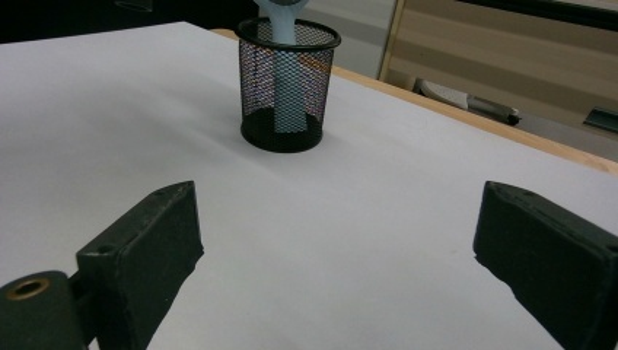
Give me the depth of the spot at (576, 175). Use centimetres. Round it.

32

So how far away from us is the spot at (595, 101) in this picture? Use centimetres. Round it.

111

Checking: how far is the spot at (366, 314) from my camera right now? Use centimetres. Round it.

18

Please determine how far apart the spot at (325, 280) and the spot at (366, 314) are. Use centimetres. Round it.

3

Could you check which is nearer to the camera, the spot at (181, 331) or the spot at (75, 204)?

spot at (181, 331)

Camera distance of the spot at (325, 280)? Use centimetres. Round it.

19

Is the spot at (35, 247) less than 40 centimeters away from where the picture was taken? Write 1 for yes and 0 for no.

1

Estimate the distance that separates the spot at (576, 175) and the spot at (75, 204). Use centimetres. Round it.

45

